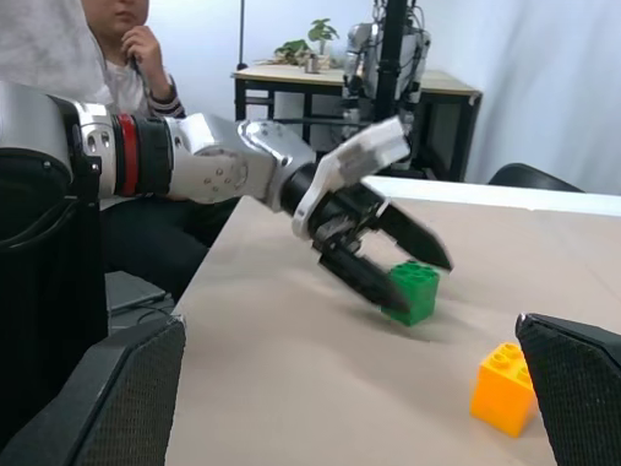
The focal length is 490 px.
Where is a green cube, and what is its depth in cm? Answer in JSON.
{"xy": [417, 280], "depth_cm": 36.0}
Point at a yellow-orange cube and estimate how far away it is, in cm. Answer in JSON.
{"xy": [504, 402], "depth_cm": 26.7}
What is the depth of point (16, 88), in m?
0.305
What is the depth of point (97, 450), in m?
0.061
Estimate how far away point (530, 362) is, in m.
0.099
